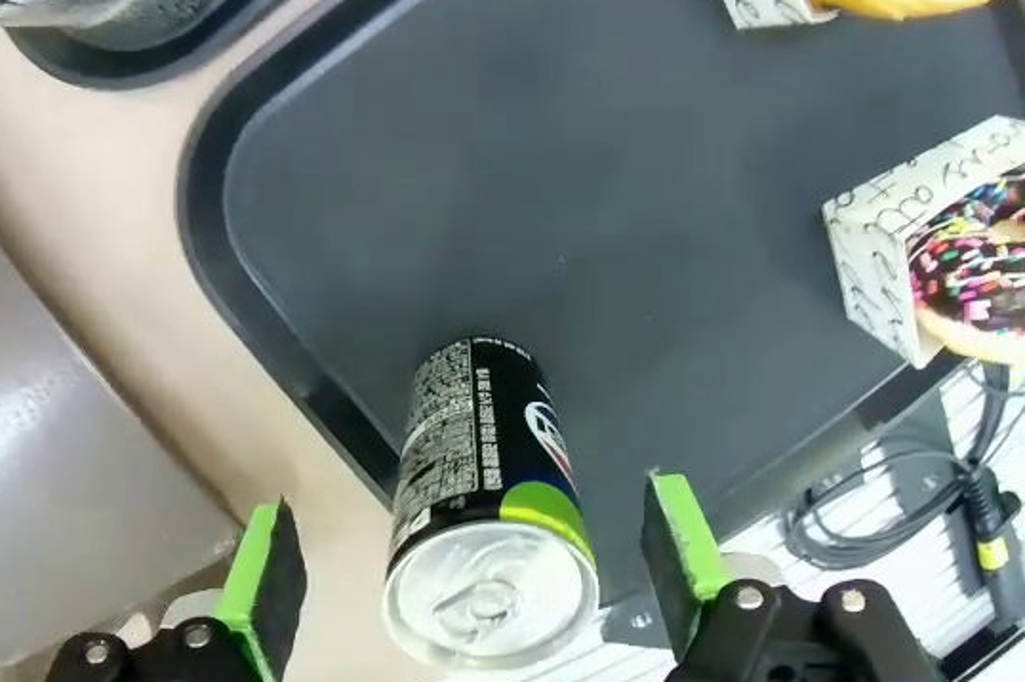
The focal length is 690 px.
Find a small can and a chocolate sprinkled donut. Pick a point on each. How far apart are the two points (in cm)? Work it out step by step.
Small can: pixel (494, 570), depth ≈ 15.4 cm
Chocolate sprinkled donut: pixel (968, 258), depth ≈ 17.5 cm
Gap in the image plane ≈ 18.1 cm
Depth gap = 17.5 - 15.4 = 2.1 cm
Straight-line distance = sqrt(gap in the image plane^2 + depth gap^2) = sqrt(18.1^2 + 2.1^2) = 18.2 cm
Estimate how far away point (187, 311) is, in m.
0.26
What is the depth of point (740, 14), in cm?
20.4
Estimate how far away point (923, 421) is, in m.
0.42
